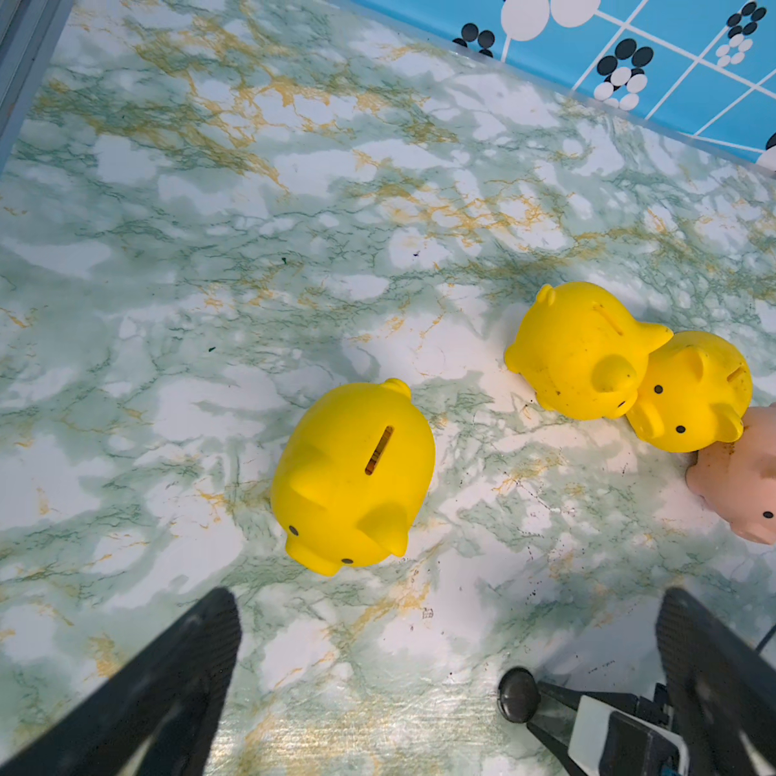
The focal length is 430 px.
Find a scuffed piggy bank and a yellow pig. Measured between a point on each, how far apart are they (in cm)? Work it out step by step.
Scuffed piggy bank: at (581, 348), depth ≈ 33.9 cm
Yellow pig: at (692, 402), depth ≈ 36.6 cm
Difference across the image ≈ 11.1 cm
Depth difference = 36.6 - 33.9 = 2.7 cm
Straight-line distance = √(difference across the image² + depth difference²) = √(11.1² + 2.7²) = 11.4 cm
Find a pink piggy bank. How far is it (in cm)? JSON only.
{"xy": [757, 478], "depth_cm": 38.0}
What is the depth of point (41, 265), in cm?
32.0
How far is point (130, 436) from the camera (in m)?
0.310
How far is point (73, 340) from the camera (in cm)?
31.4
